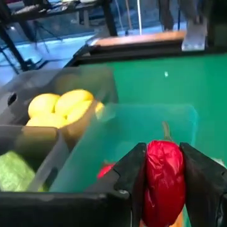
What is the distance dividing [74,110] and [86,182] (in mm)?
125

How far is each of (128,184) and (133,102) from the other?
0.32m

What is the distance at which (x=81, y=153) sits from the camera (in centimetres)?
23.0

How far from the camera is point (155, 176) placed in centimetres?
8.1

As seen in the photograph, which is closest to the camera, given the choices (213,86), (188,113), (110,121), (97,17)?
(188,113)

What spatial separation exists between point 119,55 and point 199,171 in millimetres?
478

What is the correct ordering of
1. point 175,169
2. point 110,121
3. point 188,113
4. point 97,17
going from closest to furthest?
point 175,169
point 188,113
point 110,121
point 97,17

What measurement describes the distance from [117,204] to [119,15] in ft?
8.75

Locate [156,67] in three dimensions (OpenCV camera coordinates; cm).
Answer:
(9.5, -10.1, 44.5)

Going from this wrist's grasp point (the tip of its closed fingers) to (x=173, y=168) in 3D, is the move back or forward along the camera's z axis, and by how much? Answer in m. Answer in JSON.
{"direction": "back", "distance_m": 0.024}

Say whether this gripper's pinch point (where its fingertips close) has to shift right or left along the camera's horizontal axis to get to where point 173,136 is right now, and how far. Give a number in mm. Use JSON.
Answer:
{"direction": "right", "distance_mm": 53}

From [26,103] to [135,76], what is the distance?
0.718ft

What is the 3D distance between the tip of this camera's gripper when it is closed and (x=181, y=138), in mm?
166

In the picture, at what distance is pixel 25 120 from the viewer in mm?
398

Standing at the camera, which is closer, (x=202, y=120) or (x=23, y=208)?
(x=23, y=208)

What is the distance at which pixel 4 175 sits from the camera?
0.28m

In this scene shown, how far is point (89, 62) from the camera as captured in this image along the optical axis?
0.55m

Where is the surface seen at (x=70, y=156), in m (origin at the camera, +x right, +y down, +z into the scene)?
(-0.043, 0.044, 0.220)

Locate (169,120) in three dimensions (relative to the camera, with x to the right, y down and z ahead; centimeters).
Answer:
(7.1, 0.9, 25.3)

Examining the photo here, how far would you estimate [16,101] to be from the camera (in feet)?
1.29

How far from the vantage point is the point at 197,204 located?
0.237 ft

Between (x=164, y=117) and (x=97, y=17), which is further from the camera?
(x=97, y=17)

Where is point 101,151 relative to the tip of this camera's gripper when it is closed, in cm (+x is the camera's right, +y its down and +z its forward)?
(-4.1, 2.8, 15.7)

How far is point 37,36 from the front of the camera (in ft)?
11.82

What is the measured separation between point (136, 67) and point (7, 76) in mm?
3044

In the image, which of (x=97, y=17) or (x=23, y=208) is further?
(x=97, y=17)

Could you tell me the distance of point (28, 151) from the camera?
12.41 inches
